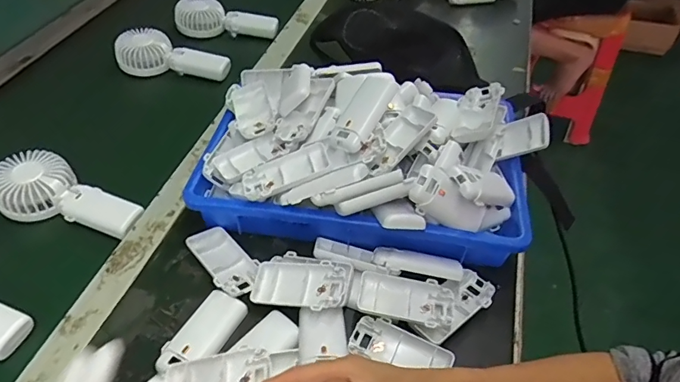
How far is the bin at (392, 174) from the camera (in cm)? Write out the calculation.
Edge pixels: (187, 183), (532, 232)
Real size ≈ 40.6 cm
Size in the image = sqrt((532 - 187)^2 + (232 - 183)^2) = 348 px
Focal length ≈ 460 px
Depth = focal length * real size / size in the image = 460 * 40.6 / 348 = 53.7 cm
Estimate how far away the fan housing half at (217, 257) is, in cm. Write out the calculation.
Edge pixels: (195, 234), (251, 289)
Real size ≈ 8.5 cm
Size in the image = sqrt((251 - 195)^2 + (289 - 234)^2) = 78 px
Depth = focal length * real size / size in the image = 460 * 8.5 / 78 = 50.1 cm
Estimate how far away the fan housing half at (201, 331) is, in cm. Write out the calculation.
Edge pixels: (230, 296), (161, 373)
Real size ≈ 9.9 cm
Size in the image = sqrt((230 - 161)^2 + (373 - 296)^2) = 103 px
Depth = focal length * real size / size in the image = 460 * 9.9 / 103 = 44.2 cm
